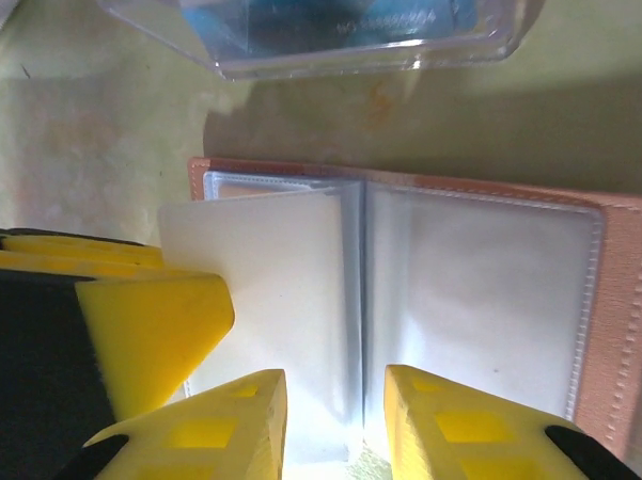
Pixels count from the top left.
Distance the end effector must still advance to draw level with the card holder at (518,292)? (in cm)
-> 1.8cm
Is my end effector aligned on the card holder at (518,292) inside 2cm?
a) Yes b) No
-> b
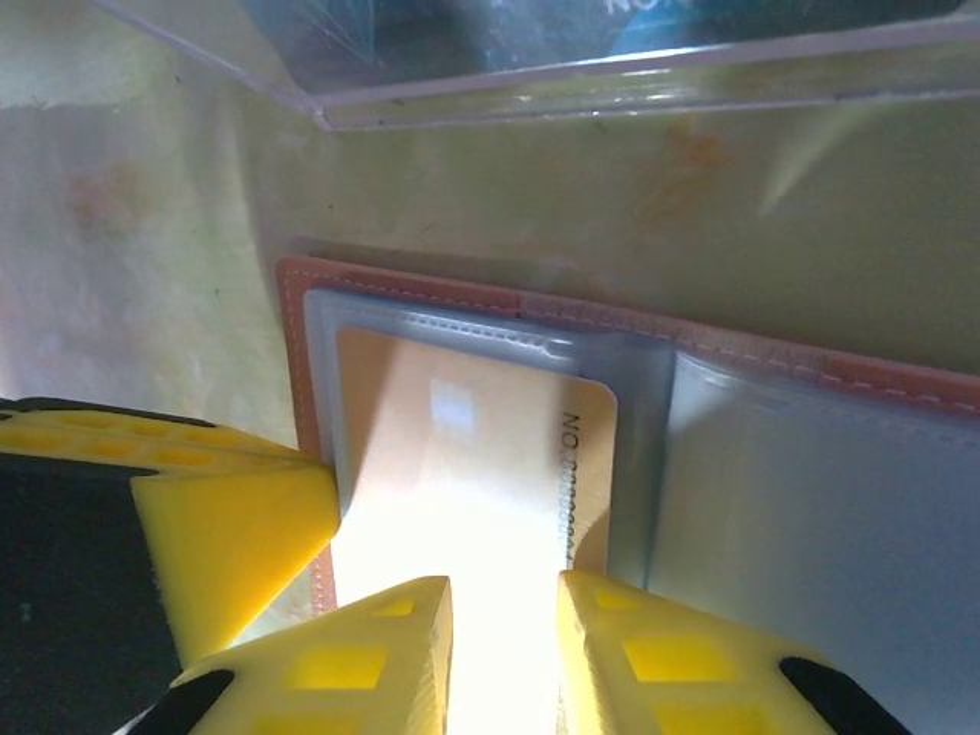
Distance the end effector must still advance to draw level with the tan credit card at (481,455)?
a) 3.1cm b) 5.5cm c) 1.8cm
-> c
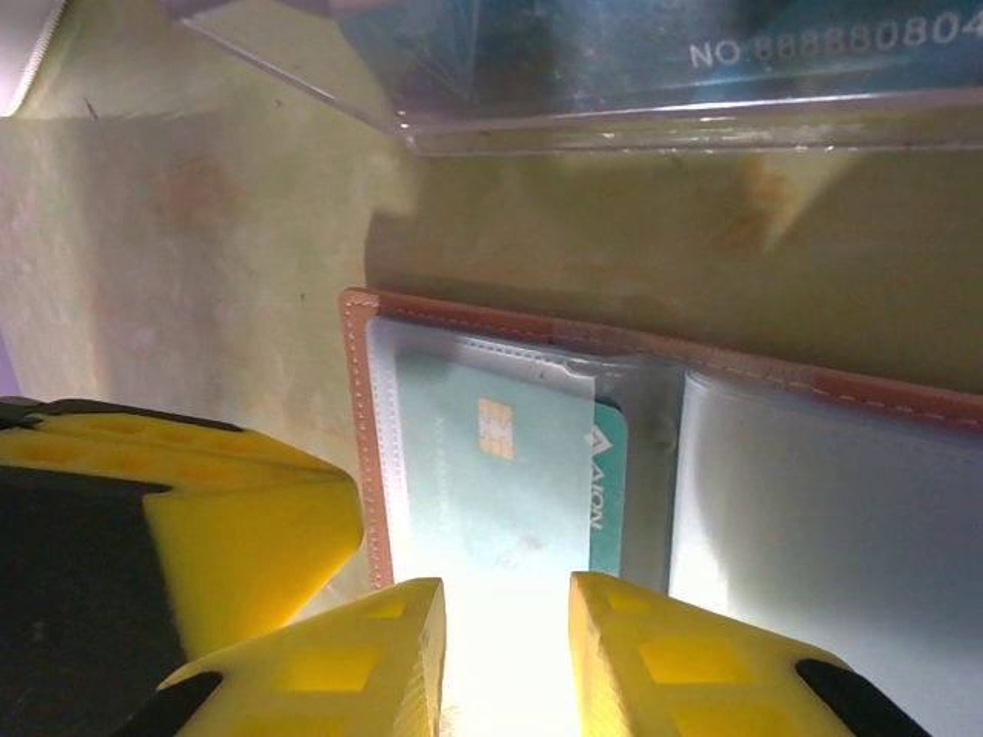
Distance the end effector must still advance to draw level with the teal-blue credit card at (608,441)? (in cm)
-> 1.1cm
